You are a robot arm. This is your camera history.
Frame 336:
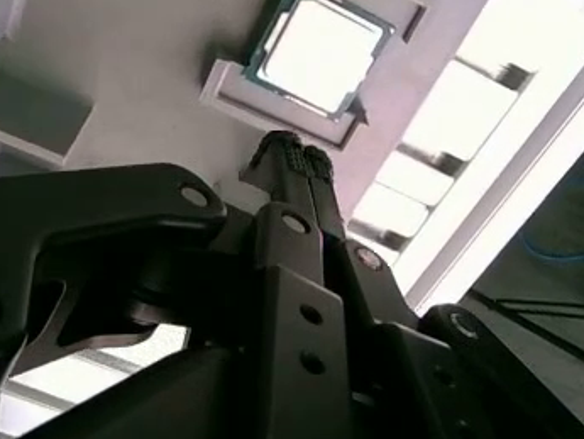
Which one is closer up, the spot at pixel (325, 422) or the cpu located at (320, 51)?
the spot at pixel (325, 422)
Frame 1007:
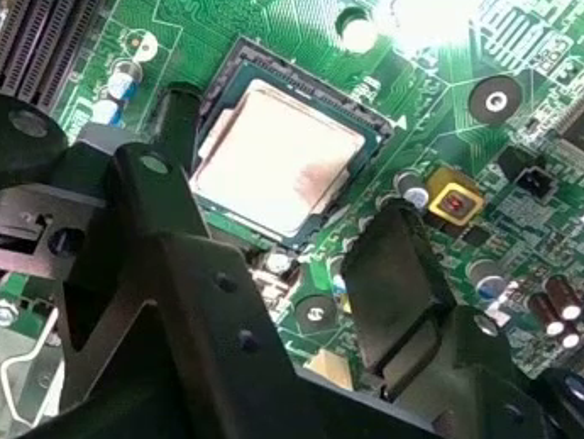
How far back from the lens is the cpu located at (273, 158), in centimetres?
roughly 15.7 cm
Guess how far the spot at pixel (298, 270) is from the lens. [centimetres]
roughly 18.1 cm
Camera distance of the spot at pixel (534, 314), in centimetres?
roughly 19.3 cm
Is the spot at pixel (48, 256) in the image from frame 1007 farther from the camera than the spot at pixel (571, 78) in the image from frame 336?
no
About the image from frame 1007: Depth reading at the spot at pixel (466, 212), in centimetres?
roughly 16.8 cm
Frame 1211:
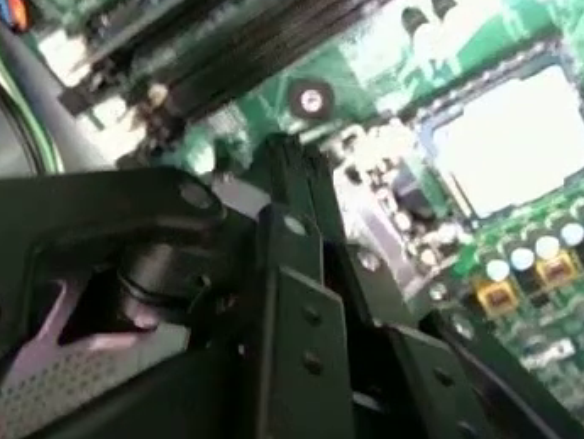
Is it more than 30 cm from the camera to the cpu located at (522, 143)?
no
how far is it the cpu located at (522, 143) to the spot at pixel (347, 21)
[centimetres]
roughly 5.6 cm
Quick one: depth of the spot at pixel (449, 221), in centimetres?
roughly 19.3 cm
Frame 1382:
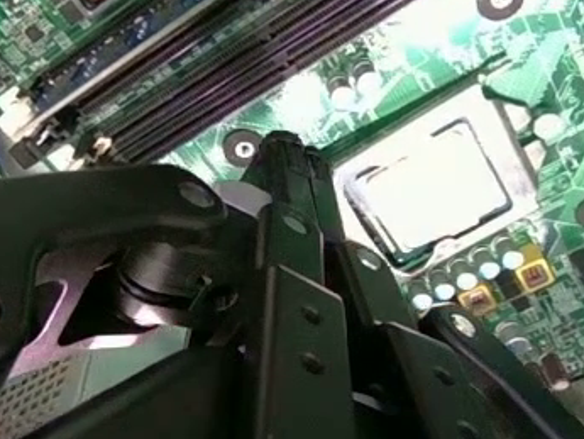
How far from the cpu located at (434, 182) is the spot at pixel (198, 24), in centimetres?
roughly 7.8 cm
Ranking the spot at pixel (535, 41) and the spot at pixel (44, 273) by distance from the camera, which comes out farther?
the spot at pixel (535, 41)
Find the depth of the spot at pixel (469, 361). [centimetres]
roughly 11.6 cm
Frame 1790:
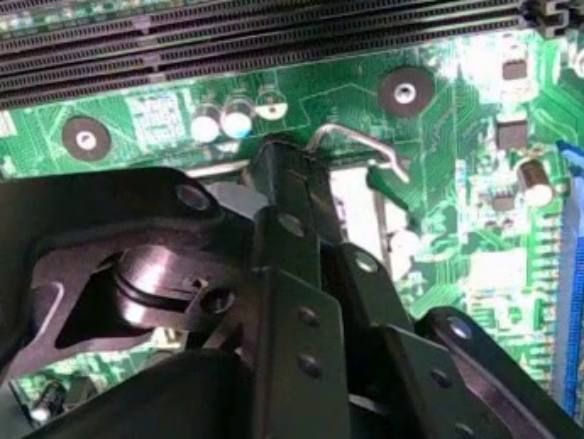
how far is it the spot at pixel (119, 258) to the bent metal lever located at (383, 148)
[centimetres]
roughly 7.5 cm
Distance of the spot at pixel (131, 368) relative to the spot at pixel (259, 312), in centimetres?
roughly 12.0 cm
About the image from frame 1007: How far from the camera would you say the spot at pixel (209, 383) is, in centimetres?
roughly 7.1 cm
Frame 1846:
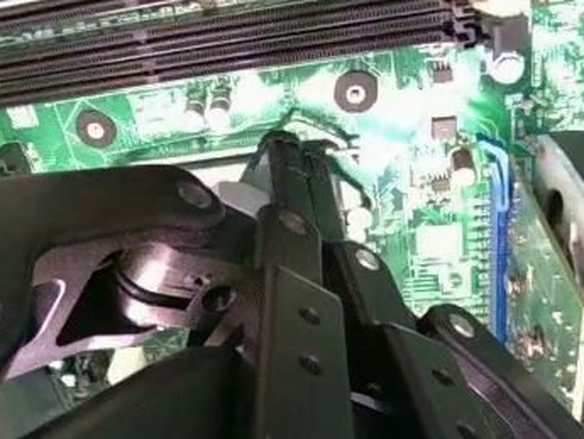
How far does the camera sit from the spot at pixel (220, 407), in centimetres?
roughly 8.0 cm
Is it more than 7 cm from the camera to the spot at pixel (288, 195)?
yes
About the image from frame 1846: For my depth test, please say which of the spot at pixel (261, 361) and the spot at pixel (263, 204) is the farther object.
the spot at pixel (263, 204)
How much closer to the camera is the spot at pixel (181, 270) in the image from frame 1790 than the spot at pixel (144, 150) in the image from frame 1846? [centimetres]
8.6 cm
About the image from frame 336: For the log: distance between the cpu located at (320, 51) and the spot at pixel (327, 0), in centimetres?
roughly 1.6 cm
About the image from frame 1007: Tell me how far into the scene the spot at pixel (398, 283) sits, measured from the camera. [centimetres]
roughly 14.1 cm
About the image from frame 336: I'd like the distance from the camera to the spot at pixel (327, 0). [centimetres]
roughly 21.2 cm
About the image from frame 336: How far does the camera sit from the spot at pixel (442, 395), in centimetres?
roughly 9.1 cm
